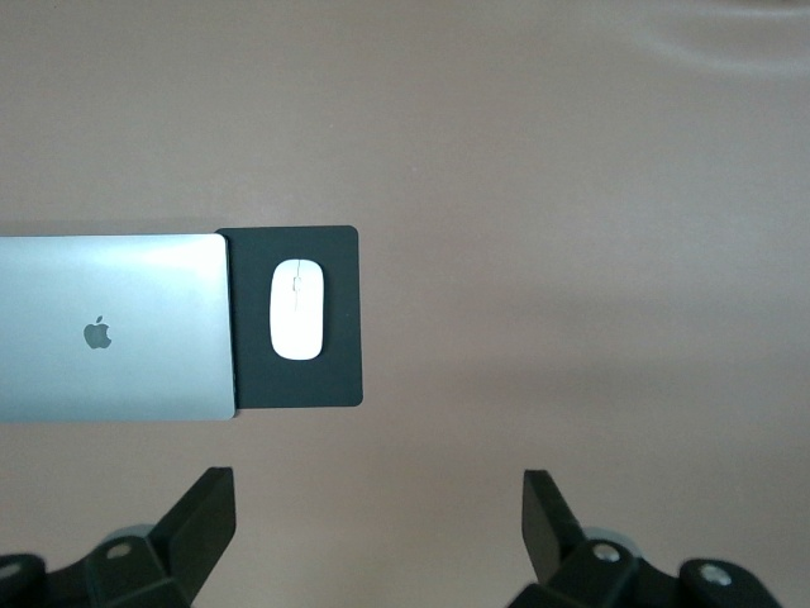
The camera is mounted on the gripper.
What are the camera-frame x, y, z coordinates of the mouse, in millimetres? The axes are x forward, y left, z up.
=> (545, 125, 24)
Estimate the camera-relative 3D coordinates of the laptop. Units: millimetres. Axes: x forward, y left, z up.
=> (551, 330, -15)
